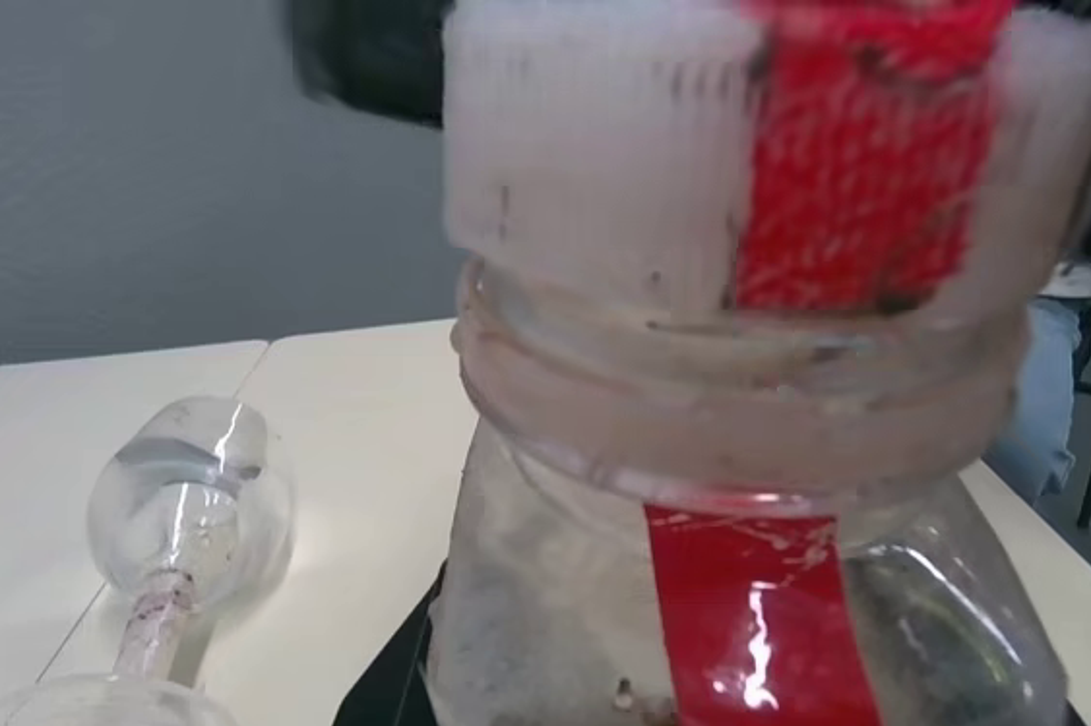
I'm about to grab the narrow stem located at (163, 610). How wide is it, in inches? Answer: 0.7
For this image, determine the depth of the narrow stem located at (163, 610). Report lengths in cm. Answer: 26.1
